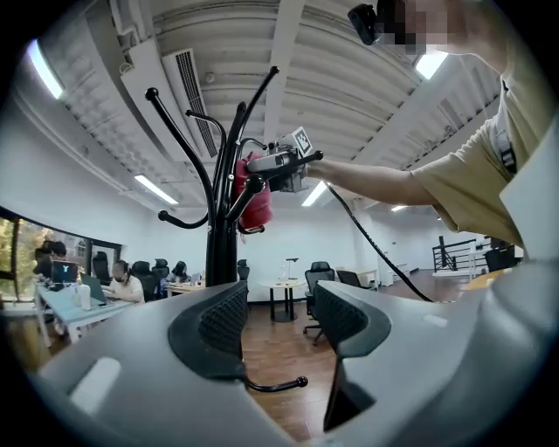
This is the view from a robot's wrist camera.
How much distance lies between the pole at 220,254 and the point at 346,224, point to point?
(A) 13.3 ft (B) 24.1 ft
(A)
Work out how far the point at 176,160 is from the point at 203,270.
(A) 29.4 ft (B) 8.3 ft (C) 15.6 ft
(B)
Which is nearer to us in this shot, the point at 346,224 or the pole at 220,254?
(A) the pole at 220,254 (B) the point at 346,224
(A)
Depth reading at the point at 262,280?
(A) 5.4 ft (B) 3.0 ft (C) 9.9 ft
(C)
Let me check the distance from the point at 339,154 to the point at 262,280.
(A) 21.0 ft (B) 10.4 ft (C) 14.8 ft
(B)
How far off is the point at 176,160 from whoever took this picture?
(A) 11.2 ft (B) 5.1 ft (C) 1.1 ft (D) 2.4 ft
(B)
camera to the point at 339,154 distance pls
(A) 11.5 ft (B) 6.9 ft
(B)
how much deeper in the frame is the point at 244,253 than the point at 274,133
(A) 5.6 ft (B) 8.0 ft
(A)
